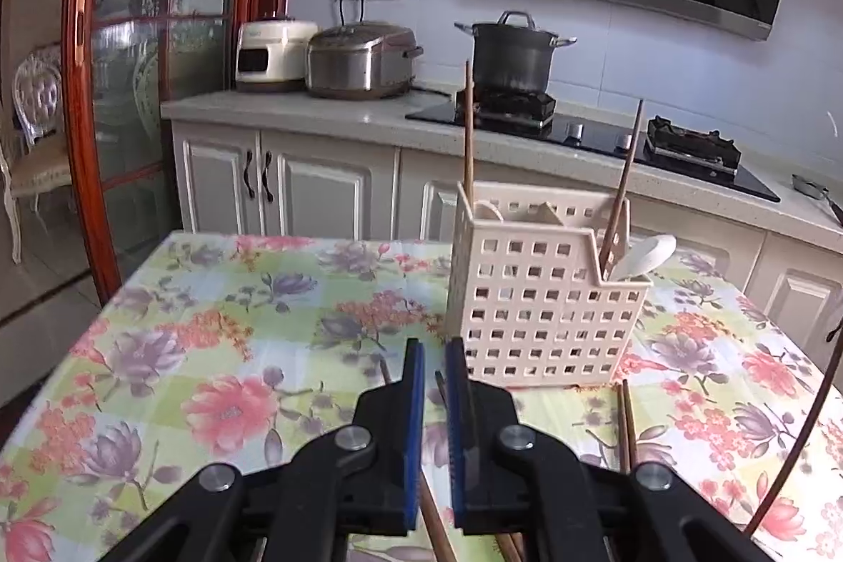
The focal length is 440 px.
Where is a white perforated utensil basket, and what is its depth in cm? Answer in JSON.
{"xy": [534, 314], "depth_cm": 30.9}
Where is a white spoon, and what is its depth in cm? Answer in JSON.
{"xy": [649, 253], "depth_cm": 31.7}
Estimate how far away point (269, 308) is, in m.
0.417
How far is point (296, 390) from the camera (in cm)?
32.2
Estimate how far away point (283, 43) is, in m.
1.137
